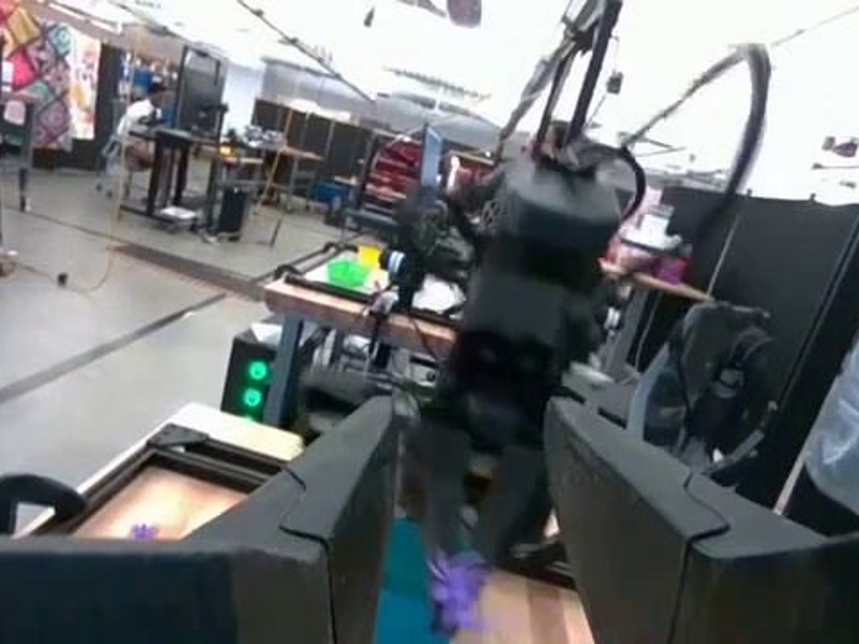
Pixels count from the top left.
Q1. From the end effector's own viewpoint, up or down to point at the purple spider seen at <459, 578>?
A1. Down

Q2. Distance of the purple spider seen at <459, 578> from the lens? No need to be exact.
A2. Around 21 centimeters

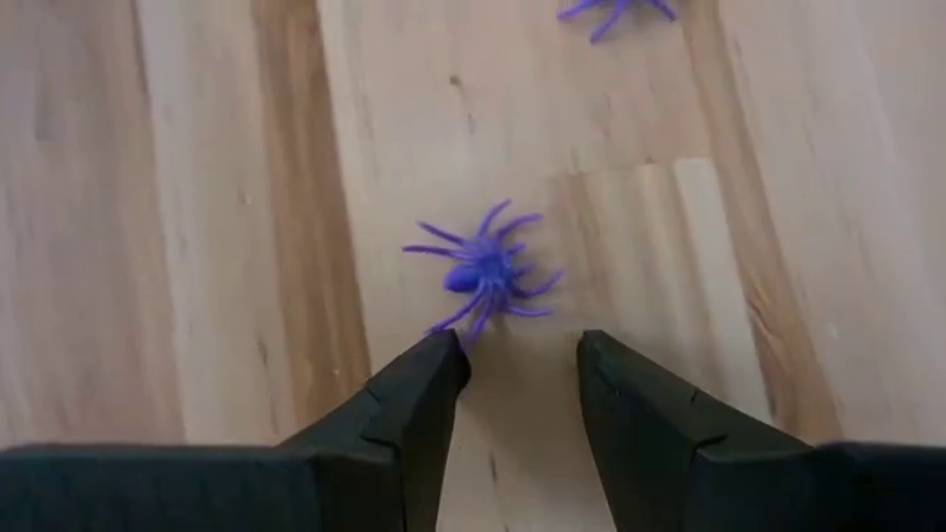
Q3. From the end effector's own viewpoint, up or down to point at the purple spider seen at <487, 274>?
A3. Up

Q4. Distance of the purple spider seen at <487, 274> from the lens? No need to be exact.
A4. Around 10 centimeters

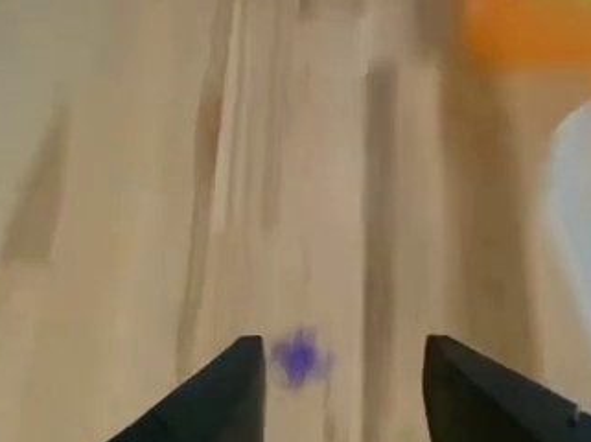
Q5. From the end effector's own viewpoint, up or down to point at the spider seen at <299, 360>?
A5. Down

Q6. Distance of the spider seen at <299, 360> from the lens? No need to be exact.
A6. Around 31 centimeters

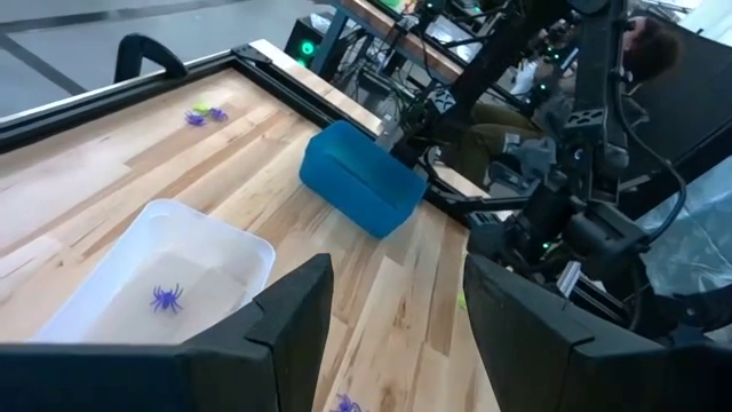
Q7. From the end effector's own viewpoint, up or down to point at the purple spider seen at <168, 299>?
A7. Down

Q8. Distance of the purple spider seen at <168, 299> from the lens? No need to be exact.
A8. Around 35 centimeters

